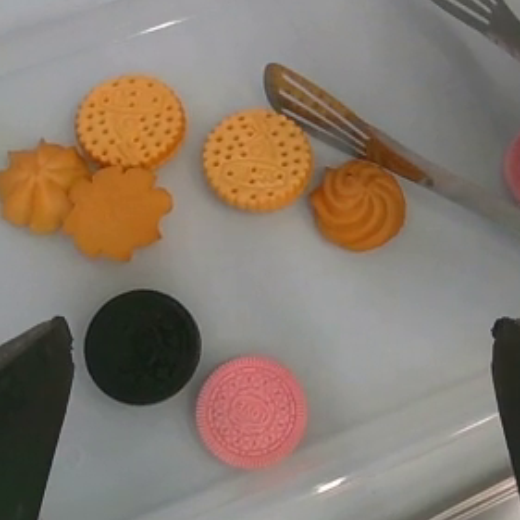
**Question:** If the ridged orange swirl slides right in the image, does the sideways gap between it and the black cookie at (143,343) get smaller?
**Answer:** no

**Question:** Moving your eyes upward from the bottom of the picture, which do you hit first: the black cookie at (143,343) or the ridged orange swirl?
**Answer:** the black cookie

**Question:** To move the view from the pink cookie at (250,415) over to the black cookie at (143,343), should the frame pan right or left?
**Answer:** left

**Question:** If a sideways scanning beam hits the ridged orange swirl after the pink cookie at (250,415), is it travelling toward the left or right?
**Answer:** right

